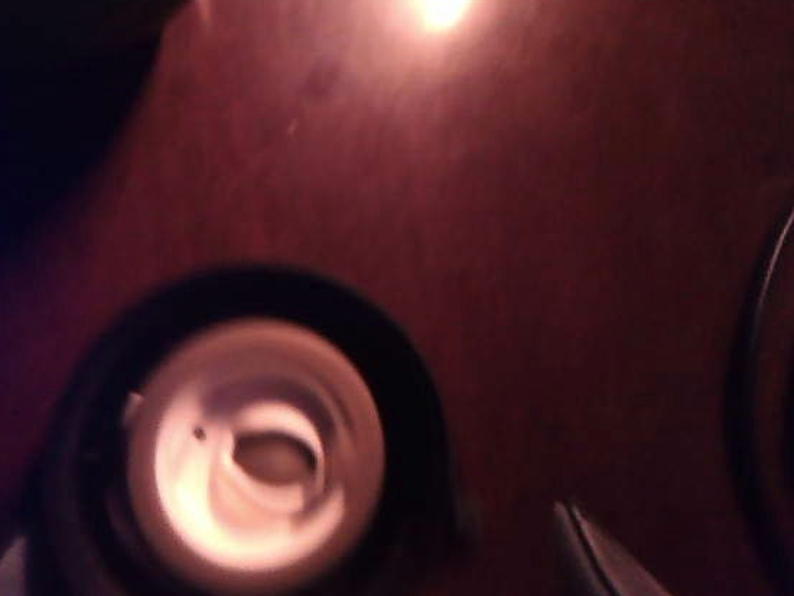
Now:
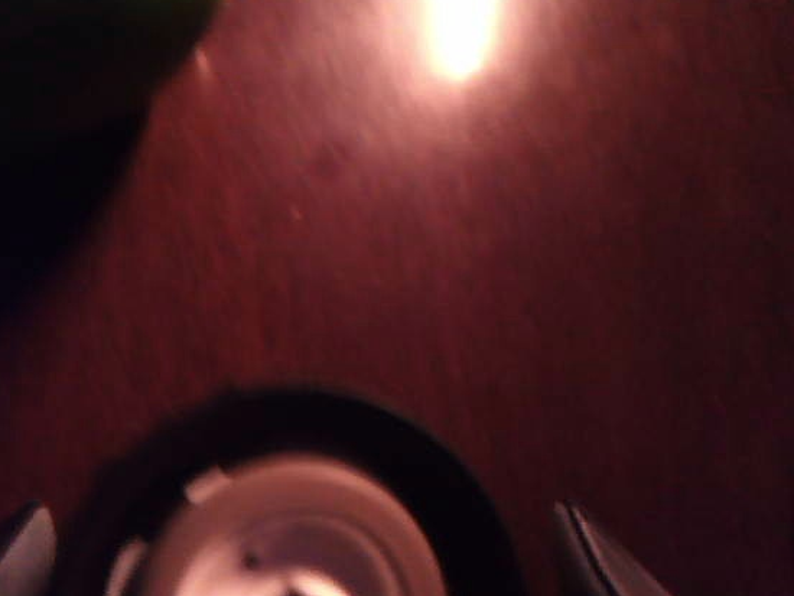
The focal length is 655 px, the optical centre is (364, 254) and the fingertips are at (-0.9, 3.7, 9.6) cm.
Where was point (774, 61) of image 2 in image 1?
out of view
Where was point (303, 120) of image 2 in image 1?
[295, 47]
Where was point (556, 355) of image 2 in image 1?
[518, 250]
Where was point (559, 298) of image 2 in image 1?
[521, 202]
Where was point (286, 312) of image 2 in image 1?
[284, 212]
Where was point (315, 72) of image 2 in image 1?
[305, 5]
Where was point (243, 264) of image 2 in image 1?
[246, 172]
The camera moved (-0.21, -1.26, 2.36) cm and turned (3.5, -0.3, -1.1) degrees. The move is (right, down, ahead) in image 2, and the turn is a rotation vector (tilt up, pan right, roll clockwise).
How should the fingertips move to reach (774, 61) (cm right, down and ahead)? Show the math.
Same point in image 1: out of view, so can't triangulate
Depth ≈ 19.1 cm
Right of the camera = (x − centre x) × depth / focal length = (774 − 364) × 19.1 / 655 = 12.0 cm
Down from the camera = (y − centre y) × depth / focal length = (61 − 254) × 19.1 / 655 = -5.6 cm
Offset = (right, down, depth) − fingertips = (12.0, -5.6, 19.1) − (-0.9, 3.7, 9.6) = (12.9, -9.3, 9.5) cm
Between the fingers? no
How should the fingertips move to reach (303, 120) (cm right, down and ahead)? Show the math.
Same point in image 1: (295, 47)
Lens distortion: small
Corrected for the turn = (295, 47) rotated by (-3.5, 0.3, 1.1) degrees = (303, 89)
Shift in y = 89 − 120 = -31 px
Pixels from centre = 89 − 254 = -165 px
Depth = (focal length × move down − pixels from centre × move ahead) / shift = (655 × (-1.26) − (-165) × 2.36) / (-31) = (-825.3 − (-389.4)) / (-31) = -435.9 / (-31) = 14.1 cm
Right of the camera = (x − centre x) × depth / focal length = (303 − 364) × 14.1 / 655 = -1.3 cm
Down from the camera = (y − centre y) × depth / focal length = (120 − 254) × 14.1 / 655 = -2.9 cm
Offset = (right, down, depth) − fingertips = (-1.3, -2.9, 14.1) − (-0.9, 3.7, 9.6) = (-0.4, -6.6, 4.5) cm
Between the fingers? no
